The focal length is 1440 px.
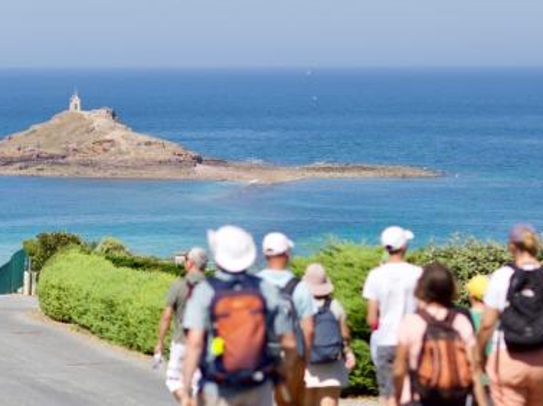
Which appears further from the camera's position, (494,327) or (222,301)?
(494,327)

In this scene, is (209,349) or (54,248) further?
(54,248)

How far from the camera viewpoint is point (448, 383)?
8521mm

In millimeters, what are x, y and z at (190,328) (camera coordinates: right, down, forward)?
(-454, 709, 8112)

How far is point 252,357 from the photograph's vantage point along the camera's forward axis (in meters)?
8.13

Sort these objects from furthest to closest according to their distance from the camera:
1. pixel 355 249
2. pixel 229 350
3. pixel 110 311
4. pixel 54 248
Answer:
pixel 54 248 → pixel 110 311 → pixel 355 249 → pixel 229 350

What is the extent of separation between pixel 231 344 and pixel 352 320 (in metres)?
8.47

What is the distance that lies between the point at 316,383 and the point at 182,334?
1.47 meters

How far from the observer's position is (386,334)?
35.7ft

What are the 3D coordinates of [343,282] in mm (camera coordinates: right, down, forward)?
(821, 913, 16530)

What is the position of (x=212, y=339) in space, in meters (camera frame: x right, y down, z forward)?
(-0.33, 0.76, 8.10)

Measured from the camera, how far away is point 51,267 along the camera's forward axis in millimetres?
30488

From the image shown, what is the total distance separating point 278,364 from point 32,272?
33.6m

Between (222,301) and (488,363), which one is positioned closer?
(222,301)

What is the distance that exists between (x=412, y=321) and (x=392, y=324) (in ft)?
7.30

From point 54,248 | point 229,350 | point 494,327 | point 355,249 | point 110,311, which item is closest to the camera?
point 229,350

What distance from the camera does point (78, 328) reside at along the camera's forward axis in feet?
91.2

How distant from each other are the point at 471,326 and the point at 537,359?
1058 mm

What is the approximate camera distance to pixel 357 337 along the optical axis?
54.7 feet

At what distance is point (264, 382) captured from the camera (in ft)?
27.1

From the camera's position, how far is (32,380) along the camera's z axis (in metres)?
17.8

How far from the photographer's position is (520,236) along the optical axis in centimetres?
962

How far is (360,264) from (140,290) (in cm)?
796
